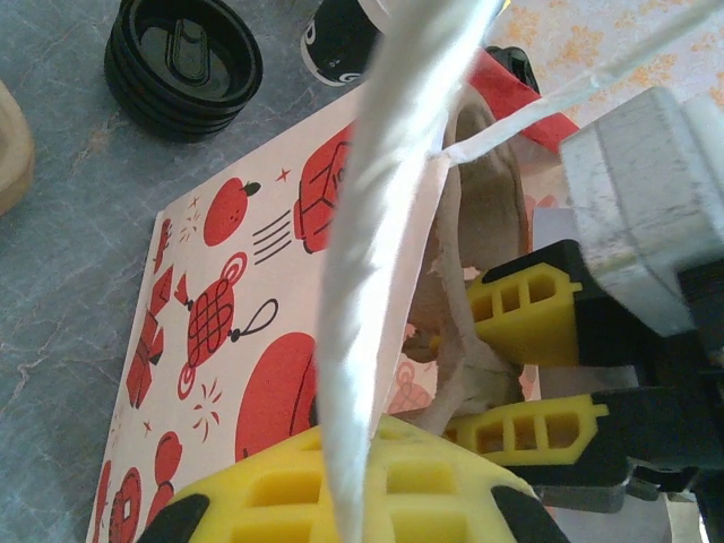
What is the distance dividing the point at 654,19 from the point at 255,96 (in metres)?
0.520

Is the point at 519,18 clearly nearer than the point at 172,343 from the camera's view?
No

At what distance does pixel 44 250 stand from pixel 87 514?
0.155m

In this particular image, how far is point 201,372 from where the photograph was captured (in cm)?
18.6

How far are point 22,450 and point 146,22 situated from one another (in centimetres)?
26.1

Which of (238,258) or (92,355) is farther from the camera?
(92,355)

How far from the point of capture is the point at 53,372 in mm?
255

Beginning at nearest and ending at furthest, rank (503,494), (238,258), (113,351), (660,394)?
(503,494) < (660,394) < (238,258) < (113,351)

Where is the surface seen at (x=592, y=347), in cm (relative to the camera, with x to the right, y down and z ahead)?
(8.9, 2.9, 16.8)

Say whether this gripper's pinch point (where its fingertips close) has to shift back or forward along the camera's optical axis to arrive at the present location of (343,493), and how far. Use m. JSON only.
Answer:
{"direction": "back", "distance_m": 0.034}

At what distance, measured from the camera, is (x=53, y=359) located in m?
0.257

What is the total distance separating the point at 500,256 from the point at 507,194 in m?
0.026

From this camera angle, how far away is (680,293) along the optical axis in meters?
0.080

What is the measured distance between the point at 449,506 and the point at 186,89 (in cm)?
28.4

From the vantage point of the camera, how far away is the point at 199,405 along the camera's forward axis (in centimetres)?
17.9

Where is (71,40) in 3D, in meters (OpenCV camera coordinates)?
(-0.193, -0.158, 0.299)

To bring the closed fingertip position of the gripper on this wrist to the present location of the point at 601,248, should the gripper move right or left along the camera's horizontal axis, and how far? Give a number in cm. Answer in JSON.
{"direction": "right", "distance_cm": 4.6}

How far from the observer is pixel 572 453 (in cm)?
12.6

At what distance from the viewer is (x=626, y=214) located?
0.084 meters

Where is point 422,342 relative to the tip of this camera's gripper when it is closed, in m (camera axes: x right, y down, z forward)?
(0.025, -0.007, 0.081)

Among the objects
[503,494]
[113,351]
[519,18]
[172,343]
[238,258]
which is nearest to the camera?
[503,494]

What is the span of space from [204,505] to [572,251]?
0.141m

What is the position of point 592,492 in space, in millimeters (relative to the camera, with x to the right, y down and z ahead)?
(66, 62, 123)

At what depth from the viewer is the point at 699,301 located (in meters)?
0.076

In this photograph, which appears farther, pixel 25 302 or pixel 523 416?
pixel 25 302

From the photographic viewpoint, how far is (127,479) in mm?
217

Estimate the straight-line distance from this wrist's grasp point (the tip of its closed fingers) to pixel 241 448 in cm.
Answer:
7.1
